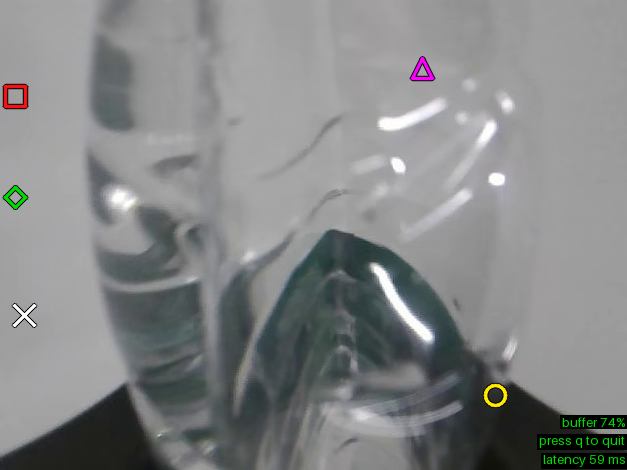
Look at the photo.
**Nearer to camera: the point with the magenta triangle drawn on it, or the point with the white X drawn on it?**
The point with the white X drawn on it

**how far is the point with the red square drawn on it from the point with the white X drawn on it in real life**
Approximately 12.0 centimetres

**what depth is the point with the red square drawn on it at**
Approximately 25.7 centimetres

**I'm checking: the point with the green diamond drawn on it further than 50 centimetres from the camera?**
No

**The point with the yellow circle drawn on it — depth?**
Approximately 7.9 centimetres

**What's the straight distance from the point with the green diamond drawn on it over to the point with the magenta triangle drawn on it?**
Approximately 25.5 centimetres

